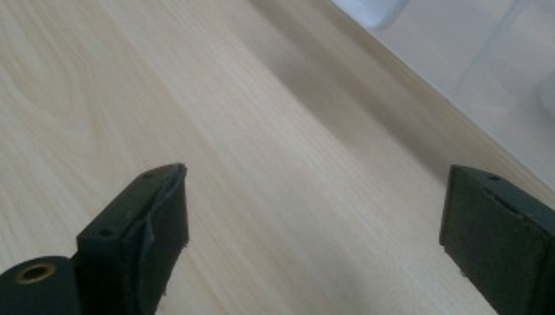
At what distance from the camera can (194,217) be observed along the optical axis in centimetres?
16.2

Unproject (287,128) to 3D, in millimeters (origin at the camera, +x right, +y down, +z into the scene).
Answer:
(5, -14, 179)

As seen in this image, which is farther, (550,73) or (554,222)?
(550,73)

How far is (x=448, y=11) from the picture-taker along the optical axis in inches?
8.15

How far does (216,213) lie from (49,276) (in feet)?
0.331

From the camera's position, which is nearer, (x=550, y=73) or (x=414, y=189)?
(x=414, y=189)

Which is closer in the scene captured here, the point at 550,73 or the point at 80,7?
the point at 550,73

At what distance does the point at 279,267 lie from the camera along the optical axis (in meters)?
0.153

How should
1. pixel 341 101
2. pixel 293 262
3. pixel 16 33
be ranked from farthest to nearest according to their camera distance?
pixel 16 33 → pixel 341 101 → pixel 293 262

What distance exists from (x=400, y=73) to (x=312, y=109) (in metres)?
0.050

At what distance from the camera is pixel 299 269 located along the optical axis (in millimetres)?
152

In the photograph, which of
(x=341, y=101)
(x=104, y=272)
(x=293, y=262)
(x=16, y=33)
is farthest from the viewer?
(x=16, y=33)

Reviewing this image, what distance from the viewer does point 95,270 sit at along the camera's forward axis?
6.5 centimetres

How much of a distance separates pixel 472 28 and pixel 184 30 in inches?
6.16

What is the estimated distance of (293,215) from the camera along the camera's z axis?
162 mm

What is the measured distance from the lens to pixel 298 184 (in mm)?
168

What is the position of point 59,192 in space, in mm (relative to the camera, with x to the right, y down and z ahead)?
(-98, 16, 168)

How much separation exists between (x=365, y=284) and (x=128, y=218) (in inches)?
4.26

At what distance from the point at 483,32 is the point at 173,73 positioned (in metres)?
0.166

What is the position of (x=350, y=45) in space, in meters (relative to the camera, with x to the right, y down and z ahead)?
(0.039, -0.059, 0.199)

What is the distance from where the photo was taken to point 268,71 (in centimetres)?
19.3

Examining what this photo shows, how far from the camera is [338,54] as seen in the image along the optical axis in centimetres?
19.7

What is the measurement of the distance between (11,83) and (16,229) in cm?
8.0
